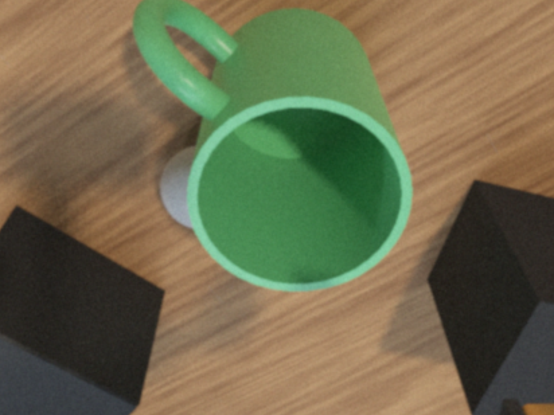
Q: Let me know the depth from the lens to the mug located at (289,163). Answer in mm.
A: 291
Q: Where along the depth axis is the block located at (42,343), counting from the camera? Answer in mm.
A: 261
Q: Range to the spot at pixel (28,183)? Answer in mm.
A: 306
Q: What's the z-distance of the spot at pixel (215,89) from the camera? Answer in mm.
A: 199
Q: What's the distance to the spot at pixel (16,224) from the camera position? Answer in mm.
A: 300
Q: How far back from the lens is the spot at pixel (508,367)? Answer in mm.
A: 245
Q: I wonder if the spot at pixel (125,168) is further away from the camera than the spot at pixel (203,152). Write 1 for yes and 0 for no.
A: 1
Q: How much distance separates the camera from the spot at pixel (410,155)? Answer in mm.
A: 299
